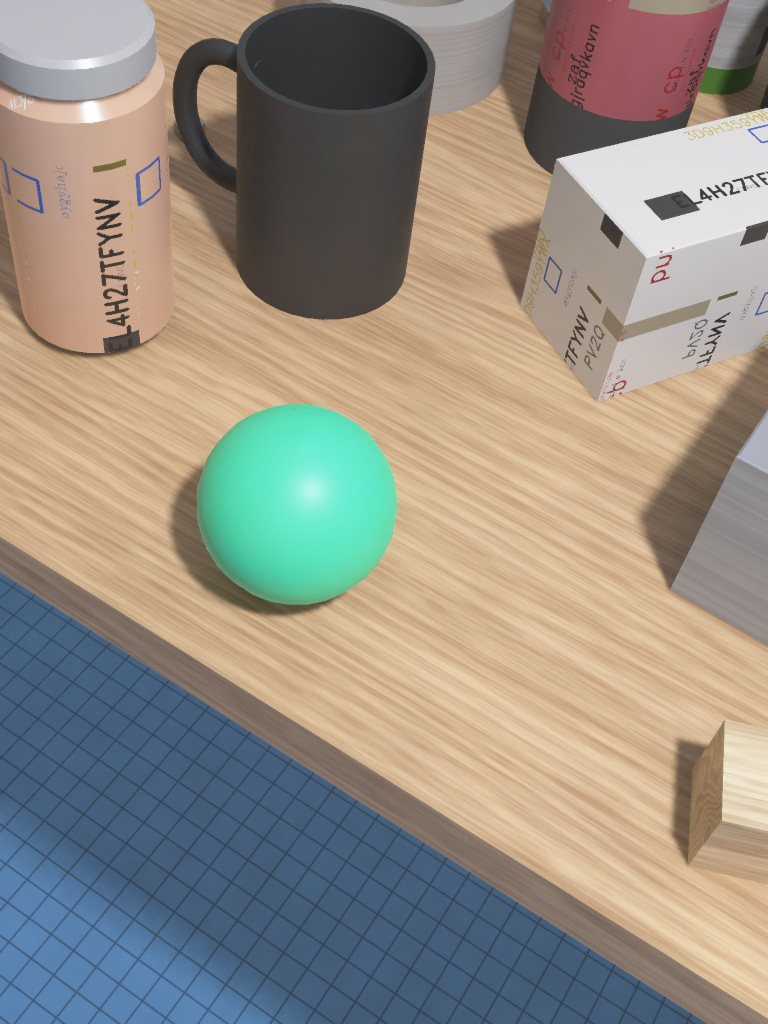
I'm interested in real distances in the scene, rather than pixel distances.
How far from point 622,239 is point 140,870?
2.835ft

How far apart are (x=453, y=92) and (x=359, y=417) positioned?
216 mm

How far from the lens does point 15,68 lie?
390 mm

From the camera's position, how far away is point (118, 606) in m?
0.418

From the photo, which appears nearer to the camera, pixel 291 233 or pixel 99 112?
pixel 99 112

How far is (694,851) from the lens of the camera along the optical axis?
0.375m

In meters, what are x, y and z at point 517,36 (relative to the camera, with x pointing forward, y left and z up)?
(0.666, -0.072, 0.258)

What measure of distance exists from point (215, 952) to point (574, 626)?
30.71 inches

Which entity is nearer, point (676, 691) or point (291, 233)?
point (676, 691)

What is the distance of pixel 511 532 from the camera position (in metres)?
0.453

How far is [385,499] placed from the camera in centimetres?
39.3

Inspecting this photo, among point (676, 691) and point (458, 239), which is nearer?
point (676, 691)

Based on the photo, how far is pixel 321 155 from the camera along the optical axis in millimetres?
450

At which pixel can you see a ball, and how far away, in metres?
(296, 504), 0.376 metres

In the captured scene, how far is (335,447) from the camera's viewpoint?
38.4cm

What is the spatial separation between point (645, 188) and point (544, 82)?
134 mm

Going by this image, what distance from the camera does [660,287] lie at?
458mm

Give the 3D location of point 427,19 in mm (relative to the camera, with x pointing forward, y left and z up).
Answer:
(577, -20, 232)
